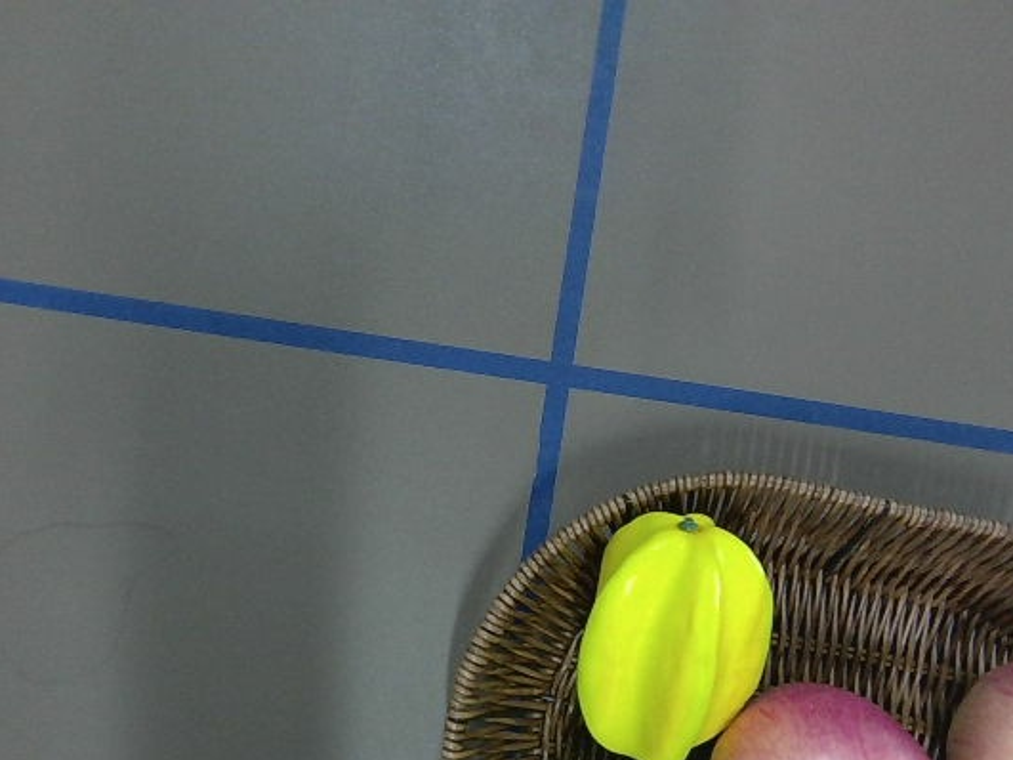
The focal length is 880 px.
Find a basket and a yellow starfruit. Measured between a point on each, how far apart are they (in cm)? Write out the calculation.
Basket: pixel (901, 600), depth ≈ 37.8 cm
Yellow starfruit: pixel (672, 654), depth ≈ 31.2 cm
Offset in the image plane ≈ 11.3 cm
Depth offset = 37.8 - 31.2 = 6.6 cm
Distance = √(offset in the image plane² + depth offset²) = √(11.3² + 6.6²) = 13.1 cm
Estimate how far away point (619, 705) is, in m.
0.33
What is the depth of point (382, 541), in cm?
38.1
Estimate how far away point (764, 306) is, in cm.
38.6
